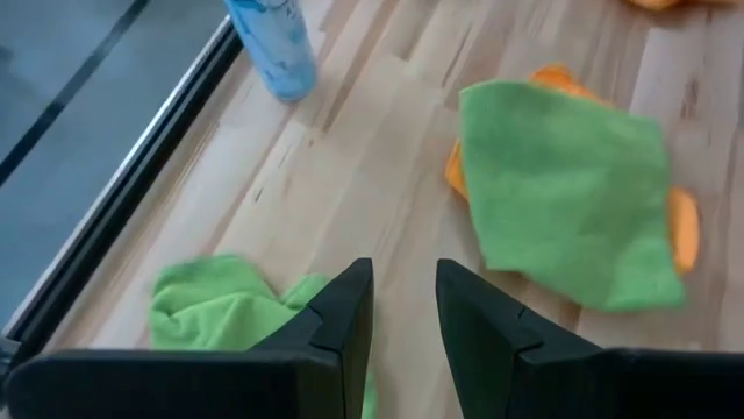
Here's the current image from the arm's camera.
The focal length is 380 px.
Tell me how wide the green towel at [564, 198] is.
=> 16.1cm
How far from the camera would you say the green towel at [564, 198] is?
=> 28.3cm
